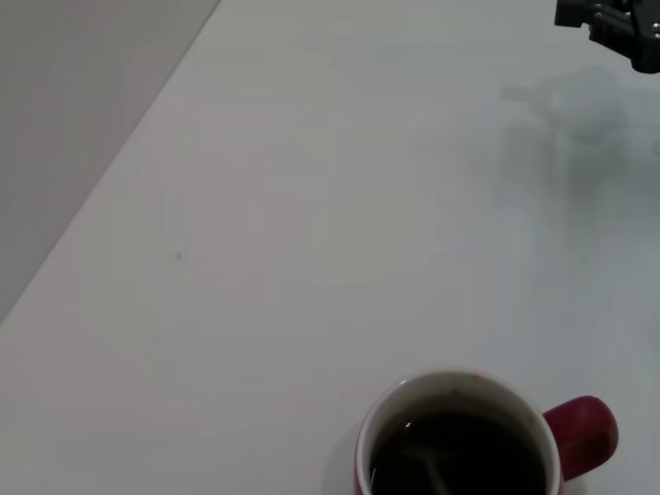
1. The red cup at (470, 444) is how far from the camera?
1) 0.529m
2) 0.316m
2
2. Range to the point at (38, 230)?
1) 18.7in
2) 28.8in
1
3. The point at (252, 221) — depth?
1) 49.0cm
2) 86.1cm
1
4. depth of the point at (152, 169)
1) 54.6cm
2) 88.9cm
1
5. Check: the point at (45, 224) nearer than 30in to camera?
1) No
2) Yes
2
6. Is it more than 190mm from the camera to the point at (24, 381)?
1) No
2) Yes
2
